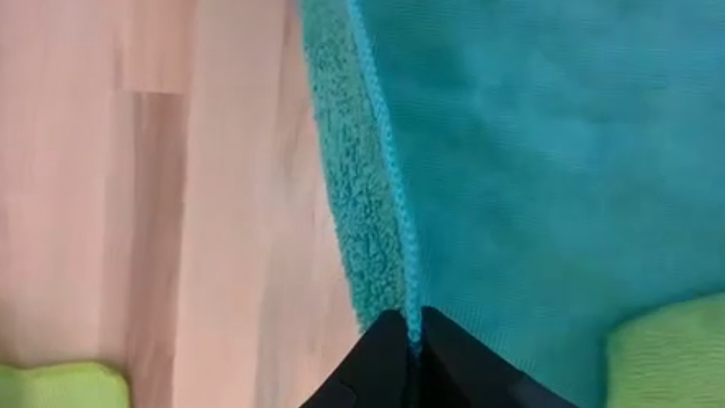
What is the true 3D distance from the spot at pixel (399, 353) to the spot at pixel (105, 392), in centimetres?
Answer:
23.4 centimetres
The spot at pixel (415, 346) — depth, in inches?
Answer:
3.5 inches
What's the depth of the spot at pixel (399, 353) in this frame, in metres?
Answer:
0.081 metres
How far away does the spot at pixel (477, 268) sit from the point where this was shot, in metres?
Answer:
0.218 metres
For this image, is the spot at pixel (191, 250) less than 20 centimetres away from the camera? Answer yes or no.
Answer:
no
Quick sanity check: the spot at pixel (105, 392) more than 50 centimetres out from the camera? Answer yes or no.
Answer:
no
